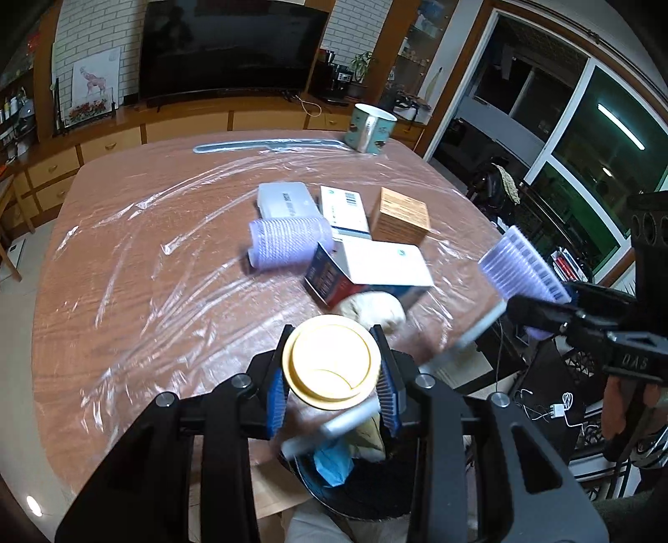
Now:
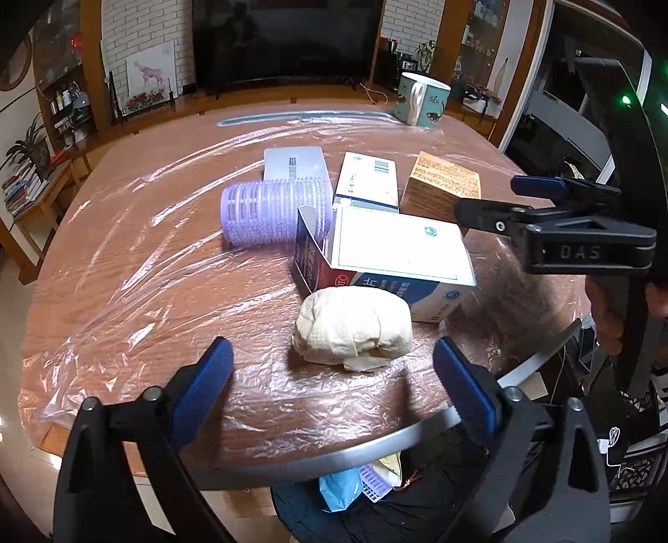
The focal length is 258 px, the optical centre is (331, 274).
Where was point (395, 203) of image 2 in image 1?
[367, 229]
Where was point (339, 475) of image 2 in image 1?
[332, 451]
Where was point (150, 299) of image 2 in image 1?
[192, 321]
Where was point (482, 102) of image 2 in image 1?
[413, 110]
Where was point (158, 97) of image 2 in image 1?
[101, 108]
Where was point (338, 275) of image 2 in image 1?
[354, 287]
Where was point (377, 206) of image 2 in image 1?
[356, 234]
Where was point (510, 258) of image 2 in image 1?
[449, 262]
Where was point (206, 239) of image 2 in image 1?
[226, 265]
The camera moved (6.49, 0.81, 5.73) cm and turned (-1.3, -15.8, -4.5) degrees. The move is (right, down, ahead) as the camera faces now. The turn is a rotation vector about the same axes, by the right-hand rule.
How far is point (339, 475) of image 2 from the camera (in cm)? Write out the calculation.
In image 1: (332, 451)
Lens distortion: too large to triangulate
Estimated depth ≈ 27.1 cm
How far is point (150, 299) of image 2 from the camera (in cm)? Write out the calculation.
In image 1: (192, 321)
Lens distortion: too large to triangulate
Estimated depth ≈ 14.3 cm
